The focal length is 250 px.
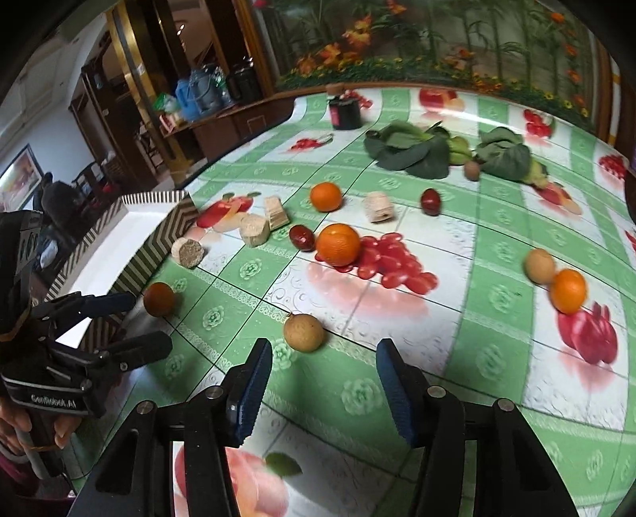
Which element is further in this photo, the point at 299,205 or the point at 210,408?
the point at 299,205

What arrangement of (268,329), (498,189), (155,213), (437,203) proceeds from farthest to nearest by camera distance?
(155,213), (498,189), (437,203), (268,329)

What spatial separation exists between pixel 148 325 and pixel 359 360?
0.631 ft

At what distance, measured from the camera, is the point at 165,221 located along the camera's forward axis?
235 mm

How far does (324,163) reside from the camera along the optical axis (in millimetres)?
302

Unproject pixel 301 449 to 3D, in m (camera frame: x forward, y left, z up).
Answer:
(0.112, 0.010, -0.091)

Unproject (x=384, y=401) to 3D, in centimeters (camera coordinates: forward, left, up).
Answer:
(12.2, -3.6, -6.6)

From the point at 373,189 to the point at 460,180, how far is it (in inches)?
4.24

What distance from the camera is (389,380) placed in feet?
0.30

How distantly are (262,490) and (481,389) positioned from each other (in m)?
0.14

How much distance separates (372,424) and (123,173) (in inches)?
163.10

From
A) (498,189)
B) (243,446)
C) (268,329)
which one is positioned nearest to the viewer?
(243,446)

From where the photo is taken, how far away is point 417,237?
18.8cm

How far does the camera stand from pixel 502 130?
220mm

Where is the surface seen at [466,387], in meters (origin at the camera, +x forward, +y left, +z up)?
(0.114, -0.084, -0.060)

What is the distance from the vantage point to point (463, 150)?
0.771 ft

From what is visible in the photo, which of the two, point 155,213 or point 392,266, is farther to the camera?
point 155,213

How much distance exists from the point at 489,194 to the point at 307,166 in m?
0.23

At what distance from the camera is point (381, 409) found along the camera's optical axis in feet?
0.39

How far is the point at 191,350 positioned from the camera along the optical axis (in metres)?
0.17

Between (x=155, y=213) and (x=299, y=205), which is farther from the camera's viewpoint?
(x=155, y=213)

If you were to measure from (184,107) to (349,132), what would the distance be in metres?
1.58

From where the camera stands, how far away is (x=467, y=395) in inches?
4.35
